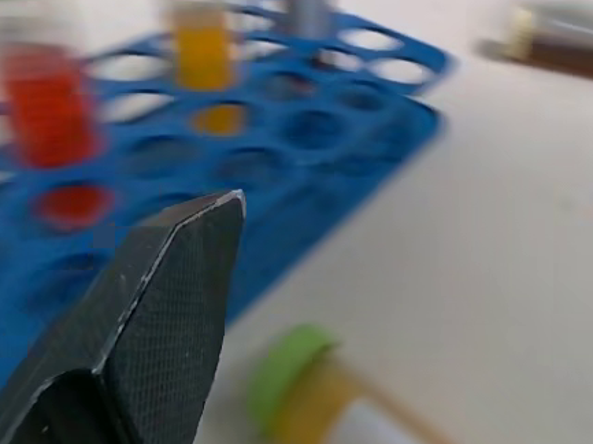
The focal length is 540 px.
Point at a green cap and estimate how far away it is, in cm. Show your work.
Pixel: (303, 344)
Opposite edges: (250, 417), (318, 326)
Size in the image = sqrt((318 - 250)^2 + (417 - 326)^2) = 114 px
Actual size: about 3.4 cm
Distance from the camera = focal length * actual size / size in the image = 540 * 3.4 / 114 = 16.1 cm
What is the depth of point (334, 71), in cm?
26.4
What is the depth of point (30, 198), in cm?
18.3
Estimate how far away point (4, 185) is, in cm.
19.5
